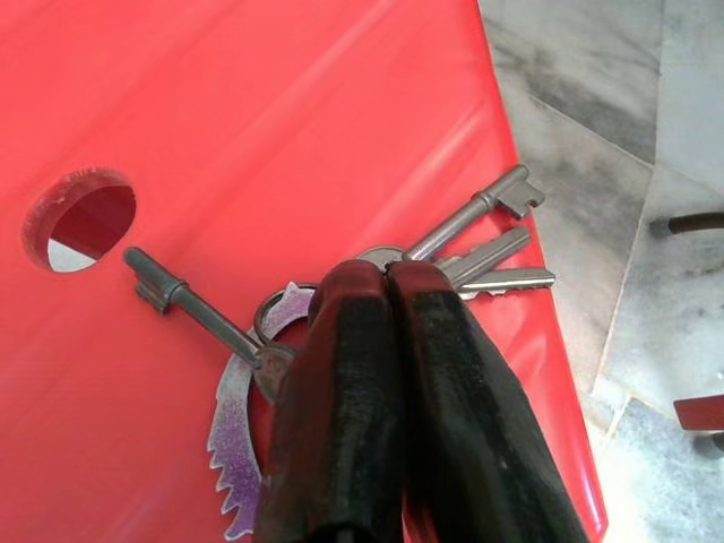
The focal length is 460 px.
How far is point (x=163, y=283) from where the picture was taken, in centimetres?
10.1
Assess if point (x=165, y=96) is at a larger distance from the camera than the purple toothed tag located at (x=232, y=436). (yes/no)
yes
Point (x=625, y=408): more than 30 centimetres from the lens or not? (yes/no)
yes
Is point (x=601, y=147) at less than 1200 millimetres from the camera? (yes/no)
yes
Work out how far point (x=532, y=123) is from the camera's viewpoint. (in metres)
0.645
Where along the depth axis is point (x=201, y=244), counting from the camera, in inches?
4.6
